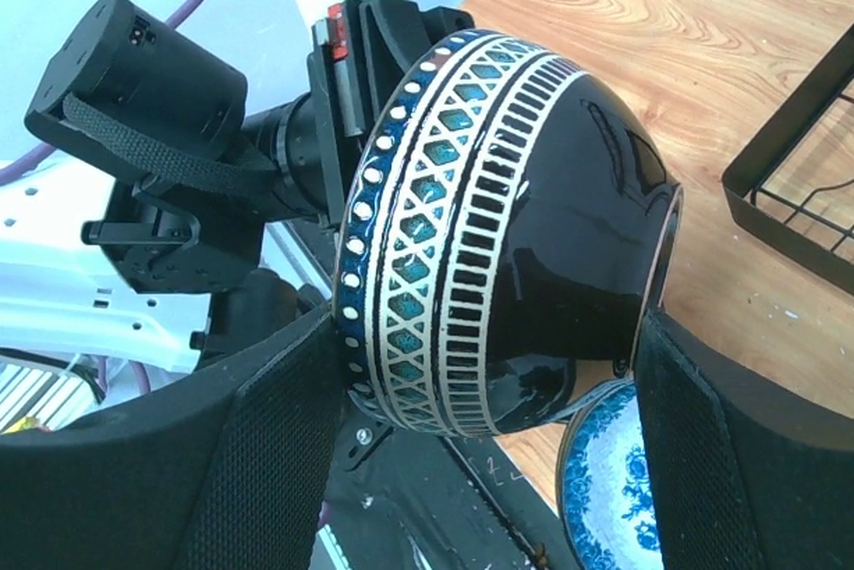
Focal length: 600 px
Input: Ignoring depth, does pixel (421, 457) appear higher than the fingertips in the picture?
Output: No.
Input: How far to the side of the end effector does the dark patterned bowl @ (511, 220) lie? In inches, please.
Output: 0.2 in right, more or less.
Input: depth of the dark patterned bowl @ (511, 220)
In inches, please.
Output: Close to 4.7 in.
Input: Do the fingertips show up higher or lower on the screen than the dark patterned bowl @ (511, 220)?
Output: In the image, the fingertips appear lower than the dark patterned bowl @ (511, 220).
